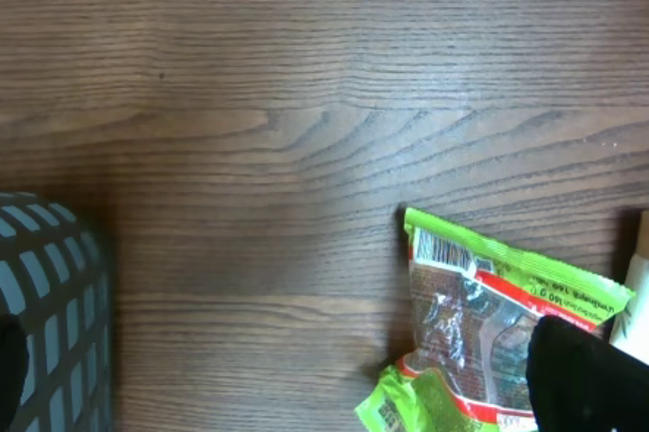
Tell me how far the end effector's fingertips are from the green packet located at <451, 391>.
21.9 cm
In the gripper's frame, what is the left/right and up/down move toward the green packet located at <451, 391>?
right by 10.3 cm / down by 15.5 cm
